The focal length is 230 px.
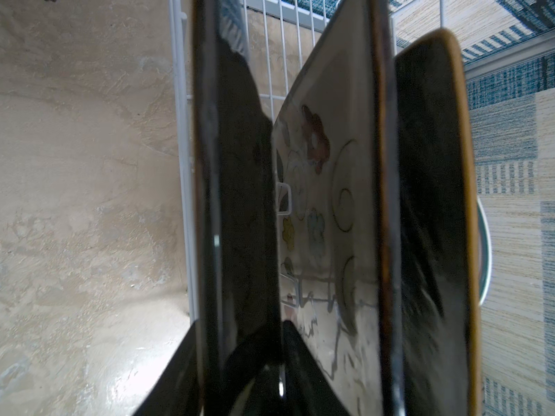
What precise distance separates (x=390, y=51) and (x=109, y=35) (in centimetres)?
25.9

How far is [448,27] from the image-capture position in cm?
47.5

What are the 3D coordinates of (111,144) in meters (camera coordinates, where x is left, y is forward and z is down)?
(0.159, 0.200, -0.057)

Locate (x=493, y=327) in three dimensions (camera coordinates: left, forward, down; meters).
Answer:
(-0.517, 0.664, 0.271)

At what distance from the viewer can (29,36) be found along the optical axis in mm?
163

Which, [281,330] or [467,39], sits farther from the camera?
[467,39]

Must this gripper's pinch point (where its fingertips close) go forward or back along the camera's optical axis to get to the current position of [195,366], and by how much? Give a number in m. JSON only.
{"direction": "back", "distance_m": 0.029}

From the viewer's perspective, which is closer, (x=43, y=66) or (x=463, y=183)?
(x=463, y=183)

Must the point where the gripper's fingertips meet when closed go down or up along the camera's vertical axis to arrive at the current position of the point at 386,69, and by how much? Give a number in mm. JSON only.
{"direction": "up", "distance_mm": 84}

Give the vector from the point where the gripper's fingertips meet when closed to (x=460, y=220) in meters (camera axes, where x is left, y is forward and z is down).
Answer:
(-0.090, 0.015, -0.044)

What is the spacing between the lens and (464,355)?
0.114 meters

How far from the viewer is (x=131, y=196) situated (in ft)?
0.691

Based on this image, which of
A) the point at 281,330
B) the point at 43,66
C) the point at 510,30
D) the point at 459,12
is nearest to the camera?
the point at 281,330

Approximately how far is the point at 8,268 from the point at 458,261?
296 mm

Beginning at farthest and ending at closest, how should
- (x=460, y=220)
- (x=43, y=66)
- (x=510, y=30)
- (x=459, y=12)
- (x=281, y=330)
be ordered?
(x=510, y=30) > (x=459, y=12) > (x=43, y=66) > (x=460, y=220) > (x=281, y=330)

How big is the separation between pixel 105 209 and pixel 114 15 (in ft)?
0.581

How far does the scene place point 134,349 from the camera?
21.4 cm

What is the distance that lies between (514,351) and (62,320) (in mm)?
886

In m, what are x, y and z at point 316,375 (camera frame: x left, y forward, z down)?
(-0.010, 0.071, 0.045)

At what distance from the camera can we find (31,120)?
6.50 inches

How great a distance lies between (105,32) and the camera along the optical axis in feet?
0.641

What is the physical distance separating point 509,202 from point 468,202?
0.681m

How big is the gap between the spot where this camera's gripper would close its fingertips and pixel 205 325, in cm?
4.2

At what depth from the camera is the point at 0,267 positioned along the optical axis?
0.155 m

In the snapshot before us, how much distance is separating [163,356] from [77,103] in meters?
0.247

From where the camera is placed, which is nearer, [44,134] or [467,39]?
[44,134]

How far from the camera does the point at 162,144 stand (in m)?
0.227
